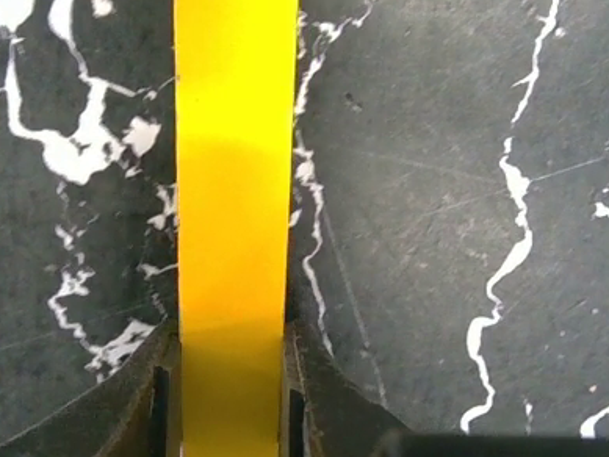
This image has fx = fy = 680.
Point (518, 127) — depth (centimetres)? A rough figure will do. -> 14 centimetres
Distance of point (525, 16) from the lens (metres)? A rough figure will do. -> 0.13 metres
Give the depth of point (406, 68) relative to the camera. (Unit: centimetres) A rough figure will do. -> 13 centimetres
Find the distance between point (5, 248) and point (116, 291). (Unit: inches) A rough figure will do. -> 1 inch
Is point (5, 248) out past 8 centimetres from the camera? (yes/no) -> yes
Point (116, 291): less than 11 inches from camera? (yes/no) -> yes
